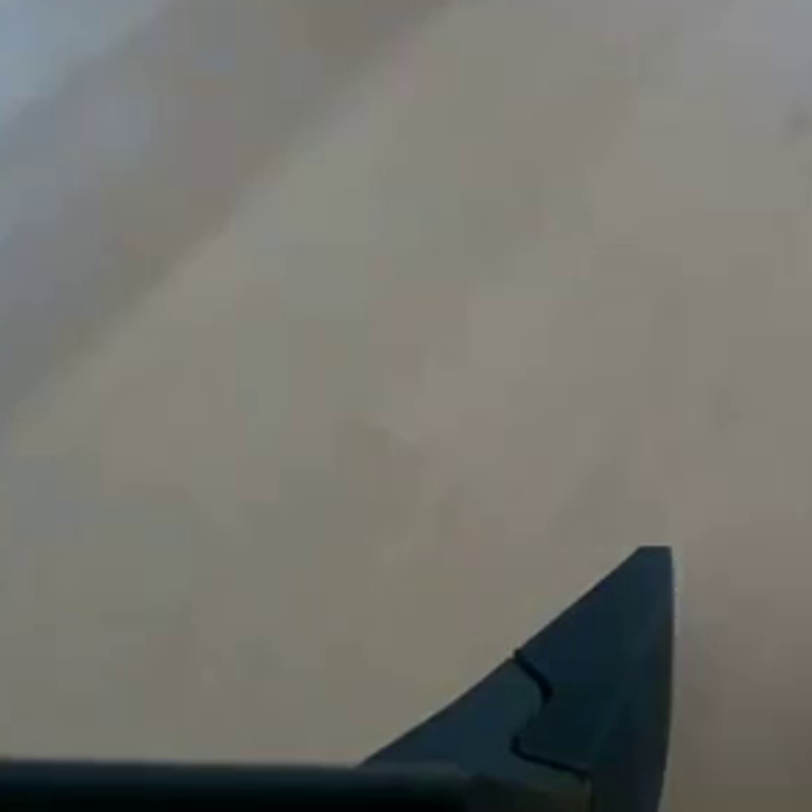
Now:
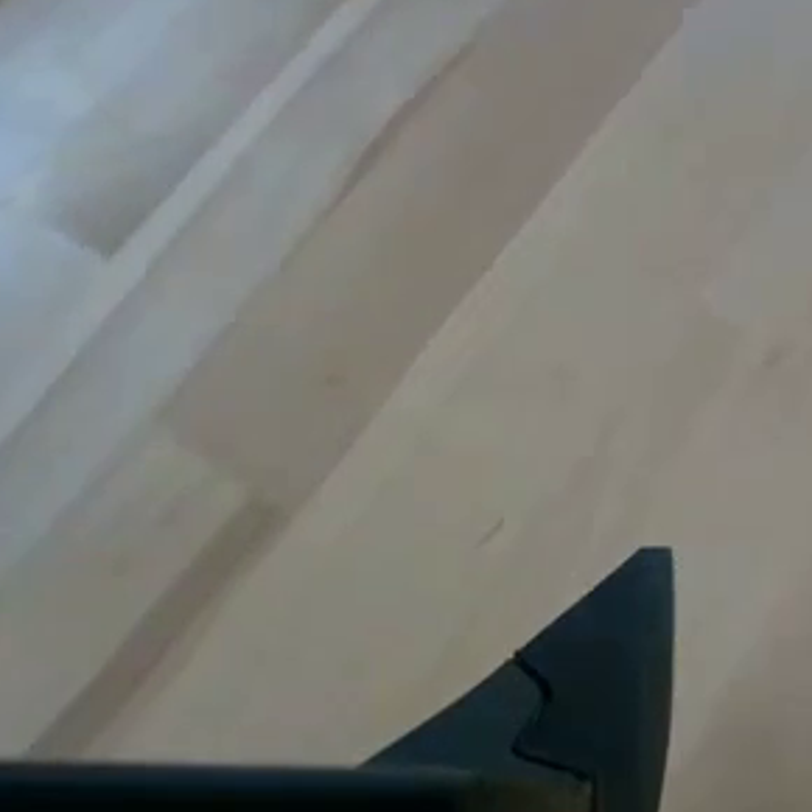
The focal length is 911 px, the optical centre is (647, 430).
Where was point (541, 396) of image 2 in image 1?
[148, 531]
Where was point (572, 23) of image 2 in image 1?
[295, 31]
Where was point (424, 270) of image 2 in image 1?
[28, 335]
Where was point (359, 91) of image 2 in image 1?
[2, 84]
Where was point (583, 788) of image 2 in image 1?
on the gripper
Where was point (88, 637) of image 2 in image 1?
out of view
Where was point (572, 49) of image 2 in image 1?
[288, 62]
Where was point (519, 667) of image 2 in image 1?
on the gripper
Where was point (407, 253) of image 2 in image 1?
[11, 309]
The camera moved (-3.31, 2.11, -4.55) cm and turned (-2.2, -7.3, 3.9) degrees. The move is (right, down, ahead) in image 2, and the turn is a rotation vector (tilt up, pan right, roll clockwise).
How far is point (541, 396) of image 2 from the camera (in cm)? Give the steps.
Match in image 1: (148, 531)
Lens distortion: small
With the camera's turn undone = (148, 531) rotated by (2.2, 7.3, -3.9) degrees = (298, 519)
Disparity in x = 298 − 541 = -243 px
Pixels from centre = 298 − 647 = -349 px
Depth = (focal length × move right − pixels from centre × move ahead) ÷ disparity = (911 × (-3.31) − (-349) × (-4.55)) ÷ (-243) = (-3015.41 − 1587.95) ÷ (-243) = -4603.36 ÷ (-243) = 18.9 cm
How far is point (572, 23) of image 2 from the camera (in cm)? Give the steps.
Match in image 1: (295, 31)
Lens distortion: small
With the camera's turn undone = (295, 31) rotated by (2.2, 7.3, -3.9) degrees = (392, 27)
Disparity in x = 392 − 572 = -180 px
Pixels from centre = 392 − 647 = -255 px
Depth = (focal length × move right − pixels from centre × move ahead) ÷ disparity = (911 × (-3.31) − (-255) × (-4.55)) ÷ (-180) = (-3015.41 − 1160.25) ÷ (-180) = -4175.66 ÷ (-180) = 23.2 cm
